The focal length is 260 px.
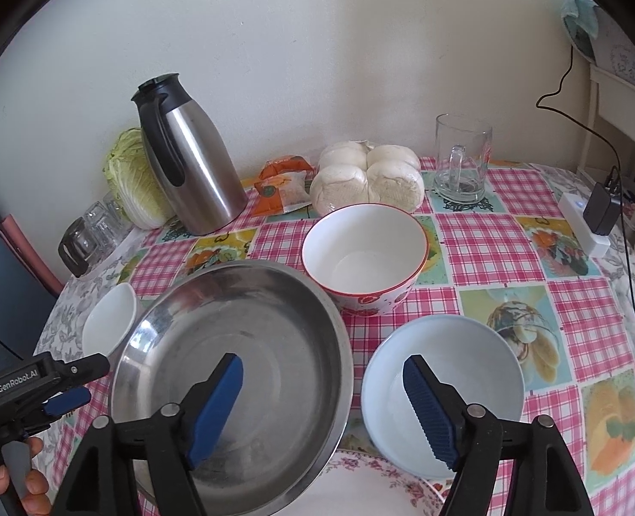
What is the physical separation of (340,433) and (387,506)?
0.09m

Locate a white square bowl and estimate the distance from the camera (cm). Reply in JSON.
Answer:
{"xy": [110, 322], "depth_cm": 27.9}

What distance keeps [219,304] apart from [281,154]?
38.3 cm

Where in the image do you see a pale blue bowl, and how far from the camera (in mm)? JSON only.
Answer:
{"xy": [480, 369], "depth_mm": 154}

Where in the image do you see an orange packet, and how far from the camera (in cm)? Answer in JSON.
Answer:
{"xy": [282, 184], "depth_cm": 37.9}

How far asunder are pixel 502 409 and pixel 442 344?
0.07 metres

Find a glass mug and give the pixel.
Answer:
[462,159]

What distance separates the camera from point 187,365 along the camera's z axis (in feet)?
0.71

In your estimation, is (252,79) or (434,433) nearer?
(434,433)

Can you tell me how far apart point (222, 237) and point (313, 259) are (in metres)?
0.21

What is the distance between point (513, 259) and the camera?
0.25 m

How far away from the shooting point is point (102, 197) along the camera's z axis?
60.0 centimetres

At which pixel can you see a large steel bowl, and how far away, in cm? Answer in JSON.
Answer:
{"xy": [247, 348], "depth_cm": 21.7}

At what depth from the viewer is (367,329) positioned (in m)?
0.24

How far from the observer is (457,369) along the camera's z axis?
0.544 ft

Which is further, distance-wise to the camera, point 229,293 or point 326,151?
point 326,151

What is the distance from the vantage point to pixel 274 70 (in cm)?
39.4

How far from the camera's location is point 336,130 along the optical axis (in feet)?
1.57

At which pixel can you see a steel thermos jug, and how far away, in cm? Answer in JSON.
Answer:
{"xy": [187, 159], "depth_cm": 33.1}

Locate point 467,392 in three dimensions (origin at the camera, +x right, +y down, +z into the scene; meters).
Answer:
(0.112, 0.096, 0.153)

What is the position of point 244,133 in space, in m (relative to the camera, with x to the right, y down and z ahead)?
(-0.151, -0.263, 0.491)

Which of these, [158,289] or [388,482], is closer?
[388,482]

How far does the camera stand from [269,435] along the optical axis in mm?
160
